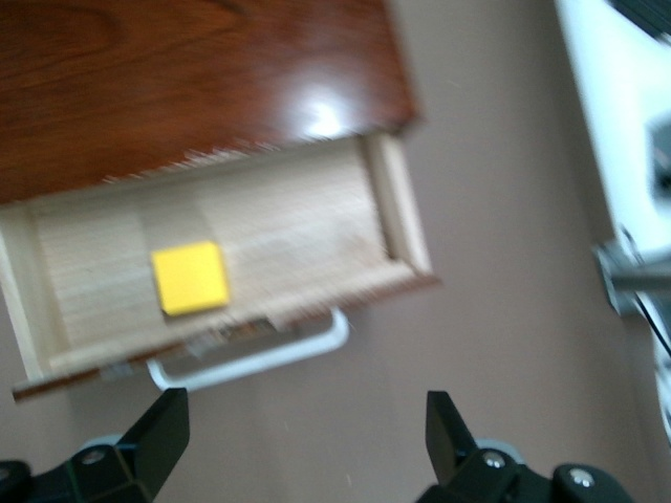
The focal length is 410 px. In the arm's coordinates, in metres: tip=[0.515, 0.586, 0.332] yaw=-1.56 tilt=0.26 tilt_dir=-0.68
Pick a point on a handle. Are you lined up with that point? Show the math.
Handle: at (262, 357)
Where the gripper would land: (281, 324)
Offset right in the picture ≈ -0.021 m
Offset up in the picture ≈ -0.017 m
Picture right, in the arm's axes = (cos(yaw), sin(yaw)) = (cos(-1.56), sin(-1.56)) = (0.011, -1.000)
Picture up, in the arm's axes = (-sin(yaw), cos(yaw)) = (1.000, 0.011)
Move = offset right × picture right + offset up × picture up = -0.021 × (0.011, -1.000) + (-0.017) × (1.000, 0.011) = (-0.017, 0.021) m
New position = tip + move = (0.515, 0.586) + (-0.017, 0.021) = (0.498, 0.607) m
Length of the move = √((-0.017)² + 0.021²) = 0.027 m
Lined up (within 0.02 m)? 0.027 ≥ 0.02, so no
